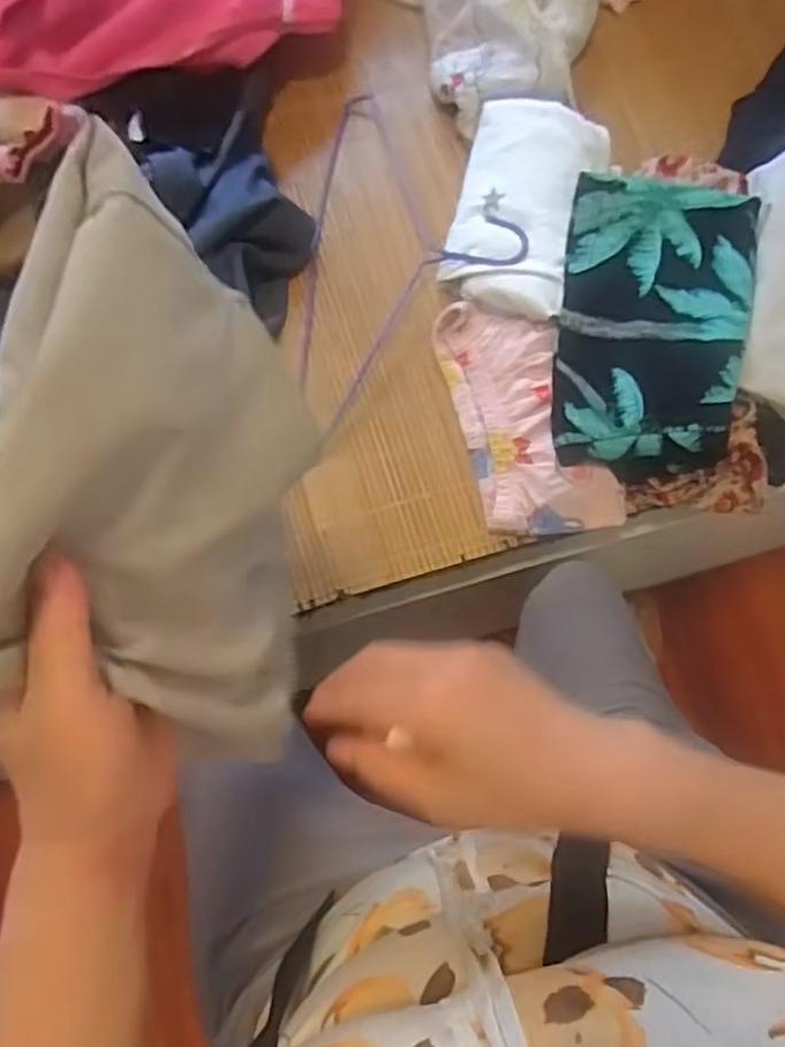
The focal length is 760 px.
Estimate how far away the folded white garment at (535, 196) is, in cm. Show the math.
Endpoints: (556, 102), (491, 308)
Physical size ~ 20.9 cm
Size in pixels = sqrt((556 - 491)**2 + (308 - 102)**2) = 216 px
Distance = focal length * physical size / size in pixels = 760 * 20.9 / 216 = 73.5 cm
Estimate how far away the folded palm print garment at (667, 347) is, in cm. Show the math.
Endpoints: (667, 179), (636, 483)
Physical size ~ 27.8 cm
Size in pixels = sqrt((667 - 636)**2 + (483 - 179)**2) = 306 px
Distance = focal length * physical size / size in pixels = 760 * 27.8 / 306 = 69.0 cm
